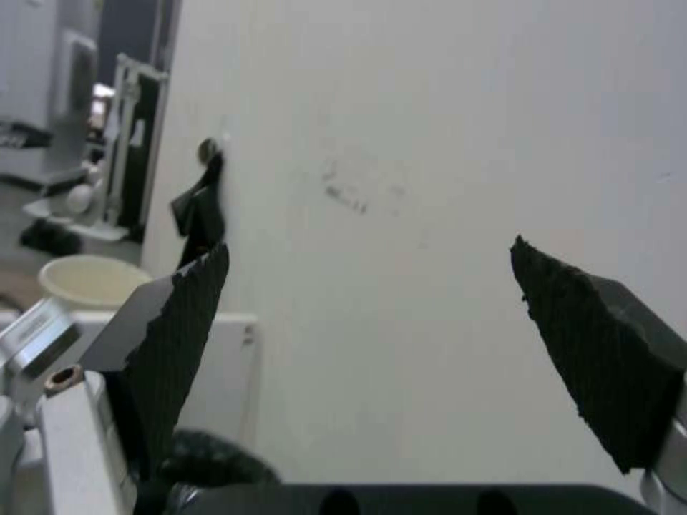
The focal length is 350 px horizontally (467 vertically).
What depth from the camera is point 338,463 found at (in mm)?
559

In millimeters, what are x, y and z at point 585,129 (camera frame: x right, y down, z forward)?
(236, -95, 336)

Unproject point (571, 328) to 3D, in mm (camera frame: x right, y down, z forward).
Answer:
(63, 14, 95)

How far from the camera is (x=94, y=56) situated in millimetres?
2351

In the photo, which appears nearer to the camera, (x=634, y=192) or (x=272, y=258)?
(x=634, y=192)

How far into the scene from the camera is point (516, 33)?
1.293ft

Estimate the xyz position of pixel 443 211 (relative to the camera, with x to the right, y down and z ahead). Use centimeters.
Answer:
(13.0, -4.6, 45.0)

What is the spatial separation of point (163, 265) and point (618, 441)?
1451mm

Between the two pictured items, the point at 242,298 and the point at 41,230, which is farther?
the point at 41,230

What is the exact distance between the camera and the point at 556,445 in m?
0.335

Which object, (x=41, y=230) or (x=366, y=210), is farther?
(x=41, y=230)

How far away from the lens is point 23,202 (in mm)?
1898

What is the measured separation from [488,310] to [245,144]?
0.699 meters

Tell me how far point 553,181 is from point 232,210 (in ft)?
2.504

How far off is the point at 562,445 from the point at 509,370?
0.223ft

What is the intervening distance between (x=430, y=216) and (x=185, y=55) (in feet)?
4.149

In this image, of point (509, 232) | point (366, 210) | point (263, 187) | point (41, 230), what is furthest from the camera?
point (41, 230)

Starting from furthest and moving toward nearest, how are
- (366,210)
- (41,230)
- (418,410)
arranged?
(41,230) > (366,210) > (418,410)

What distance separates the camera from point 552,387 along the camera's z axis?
341 millimetres

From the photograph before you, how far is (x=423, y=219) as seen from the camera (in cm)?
47.2

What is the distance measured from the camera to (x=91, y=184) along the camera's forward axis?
2.442 meters

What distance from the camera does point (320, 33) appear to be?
684mm

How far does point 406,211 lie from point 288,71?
1.417ft
